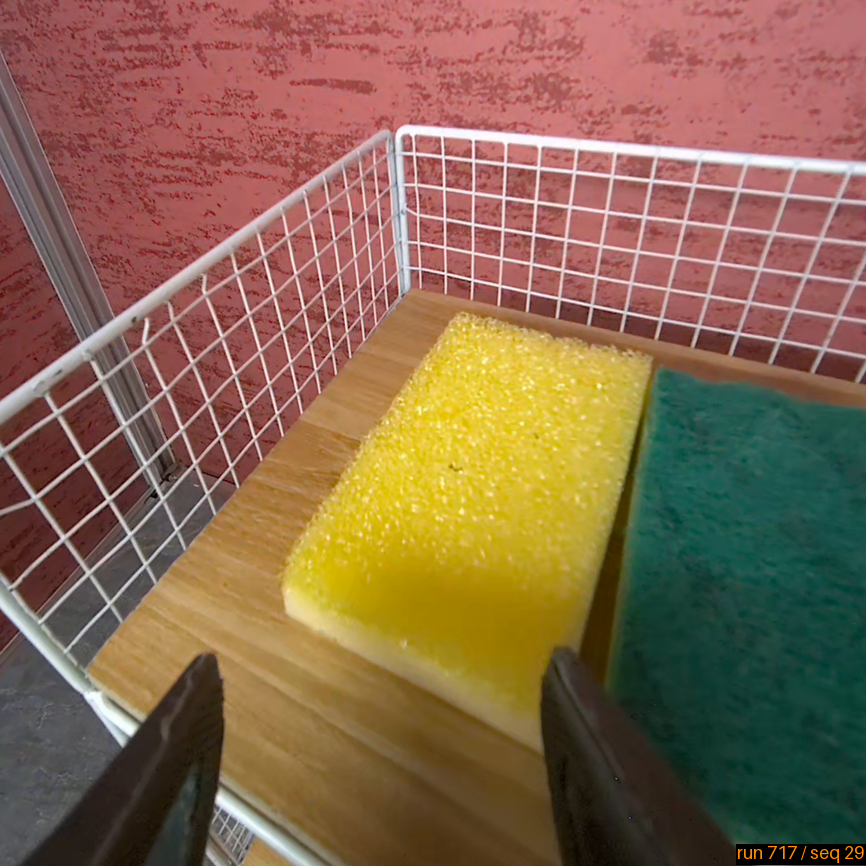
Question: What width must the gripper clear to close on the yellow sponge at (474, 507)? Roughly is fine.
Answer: Approximately 7 cm.

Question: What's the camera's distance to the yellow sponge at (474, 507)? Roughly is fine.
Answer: Approximately 14 cm.

